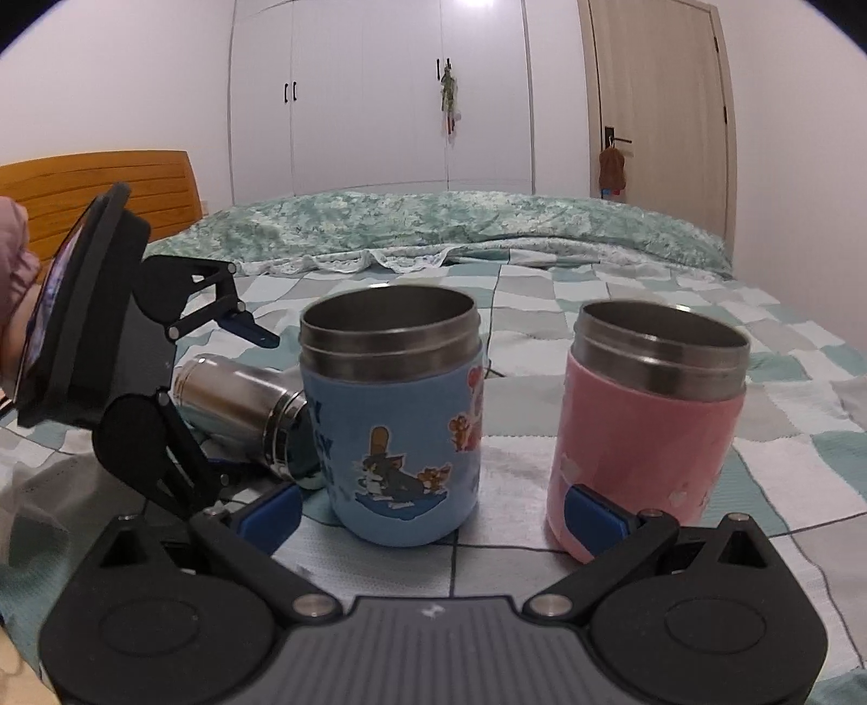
If I tell you to grab whichever is farther right in the image, which do you take, the steel cup near 238,402 or the blue cup near 401,434?
=> The blue cup
Split the photo with one vertical cut so the steel cup near 238,402 and the pink cup near 644,434 land in different parts: is the pink cup near 644,434 in the right or left part?
=> Right
A person stands in front of the camera, facing it. Which of their hands, left or right, is farther from the pink cup near 644,434?
=> Right
